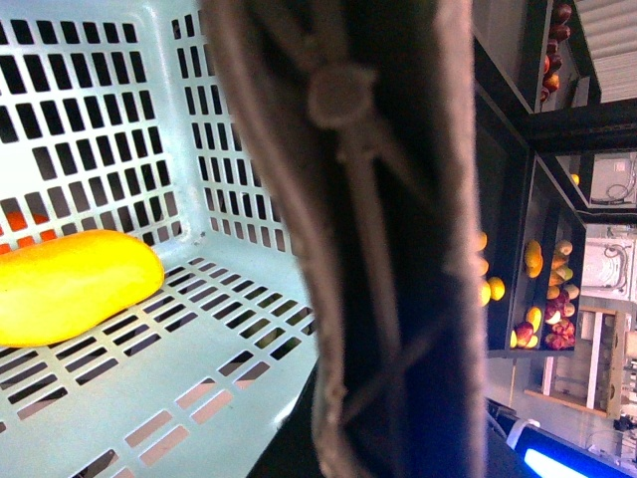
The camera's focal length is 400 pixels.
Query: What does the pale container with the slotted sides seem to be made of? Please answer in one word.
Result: Plastic
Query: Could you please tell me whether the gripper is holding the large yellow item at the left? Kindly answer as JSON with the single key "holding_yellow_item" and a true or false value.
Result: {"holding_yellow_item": false}
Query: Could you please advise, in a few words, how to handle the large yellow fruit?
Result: Grip gently to avoid bruising
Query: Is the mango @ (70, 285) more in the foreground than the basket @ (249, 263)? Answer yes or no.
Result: yes
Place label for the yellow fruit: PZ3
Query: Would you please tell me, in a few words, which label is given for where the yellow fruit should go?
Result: Label PZ3
